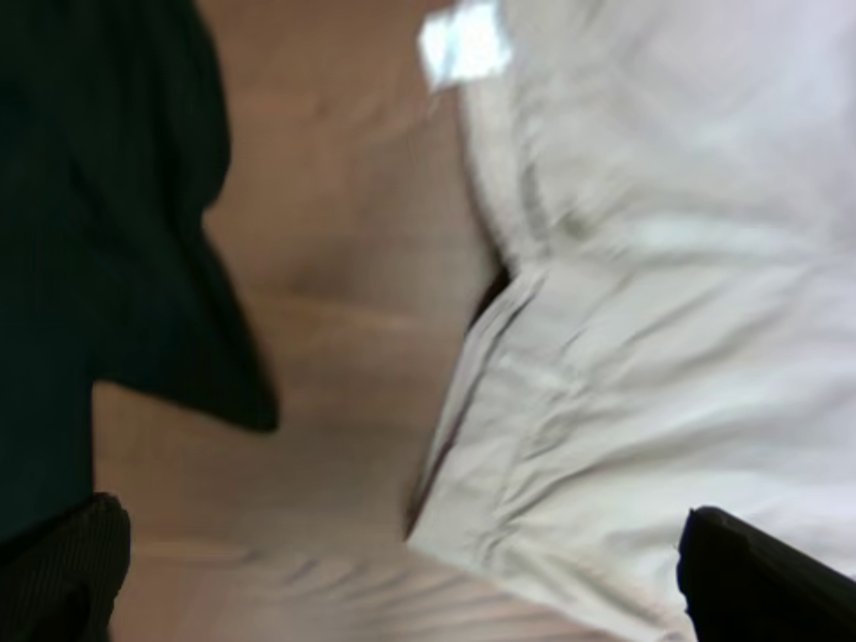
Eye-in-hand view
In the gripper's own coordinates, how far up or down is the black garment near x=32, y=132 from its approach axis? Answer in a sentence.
The up/down move of the end effector in its own frame that lines it up with the black garment near x=32, y=132 is 27 mm up.
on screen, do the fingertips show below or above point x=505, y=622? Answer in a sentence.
The fingertips appear above point x=505, y=622 in the picture.
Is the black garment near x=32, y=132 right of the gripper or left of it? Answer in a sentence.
To grasp the black garment near x=32, y=132, the jaws have to slide left.
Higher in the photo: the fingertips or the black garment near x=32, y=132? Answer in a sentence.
The black garment near x=32, y=132 is higher in the photo.
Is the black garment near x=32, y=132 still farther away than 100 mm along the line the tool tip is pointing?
yes
